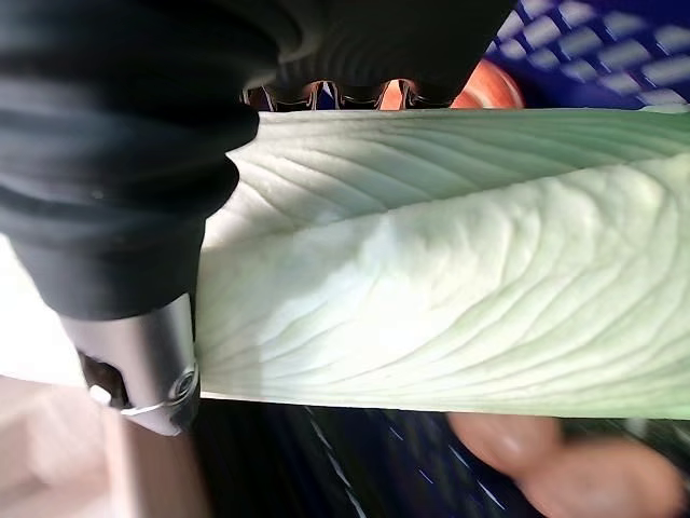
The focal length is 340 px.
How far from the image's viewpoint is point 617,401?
0.095m

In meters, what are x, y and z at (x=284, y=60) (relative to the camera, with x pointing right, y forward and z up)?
(-0.009, 0.066, 0.041)

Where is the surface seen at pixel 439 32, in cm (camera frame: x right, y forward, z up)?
(2.1, 6.5, 4.6)

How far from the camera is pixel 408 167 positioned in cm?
8.6

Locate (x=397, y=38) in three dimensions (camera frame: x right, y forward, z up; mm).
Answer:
(13, 66, 45)

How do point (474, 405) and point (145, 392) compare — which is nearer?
point (145, 392)

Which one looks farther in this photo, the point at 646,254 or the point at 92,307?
the point at 646,254

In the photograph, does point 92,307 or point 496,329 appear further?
point 496,329

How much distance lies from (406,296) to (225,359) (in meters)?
0.053

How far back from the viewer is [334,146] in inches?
3.47

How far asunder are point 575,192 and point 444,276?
3.5cm

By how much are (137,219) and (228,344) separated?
0.163 ft

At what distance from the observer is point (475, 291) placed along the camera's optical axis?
8.6 centimetres

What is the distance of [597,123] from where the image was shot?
0.086 meters

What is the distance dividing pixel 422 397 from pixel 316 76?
0.292 feet

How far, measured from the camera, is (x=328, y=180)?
0.286 ft

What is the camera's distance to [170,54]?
0.139 feet

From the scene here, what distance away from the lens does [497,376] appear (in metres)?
0.093

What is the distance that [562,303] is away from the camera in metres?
0.087

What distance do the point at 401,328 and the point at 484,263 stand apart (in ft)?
0.086
